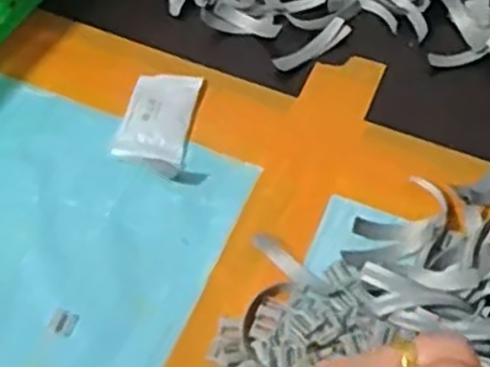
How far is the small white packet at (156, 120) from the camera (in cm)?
48.3
